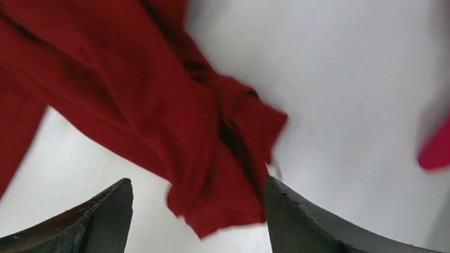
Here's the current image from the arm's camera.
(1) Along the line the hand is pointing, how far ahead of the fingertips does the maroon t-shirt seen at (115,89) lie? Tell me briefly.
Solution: About 9.0 centimeters along the axis.
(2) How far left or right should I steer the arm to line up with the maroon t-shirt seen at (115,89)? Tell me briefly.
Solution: Close to 6.2 centimeters left.
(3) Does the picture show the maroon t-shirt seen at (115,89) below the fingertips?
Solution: No.
